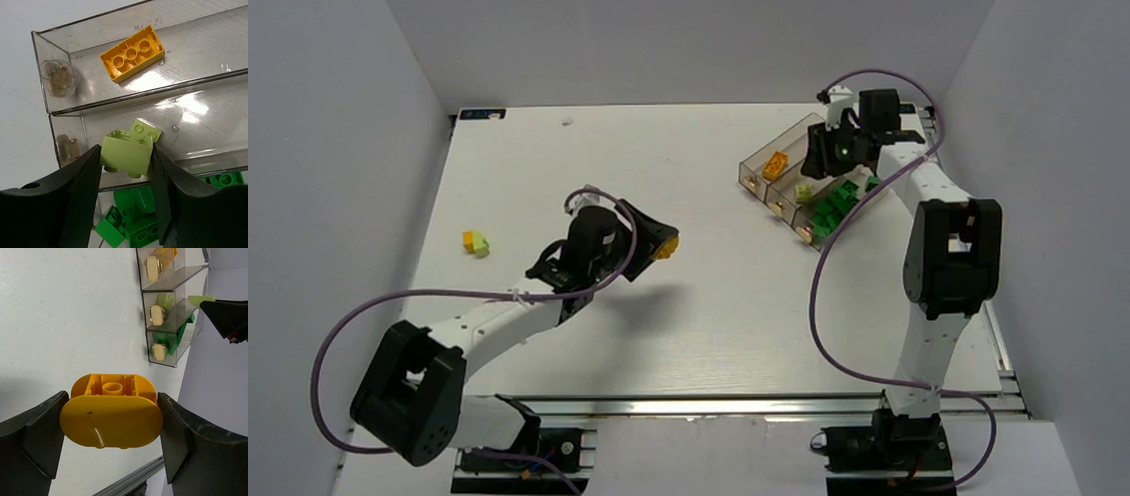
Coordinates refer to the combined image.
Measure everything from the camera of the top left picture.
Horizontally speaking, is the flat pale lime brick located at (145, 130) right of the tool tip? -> yes
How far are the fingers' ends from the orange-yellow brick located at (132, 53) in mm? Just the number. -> 122
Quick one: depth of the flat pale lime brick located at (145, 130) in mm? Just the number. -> 216
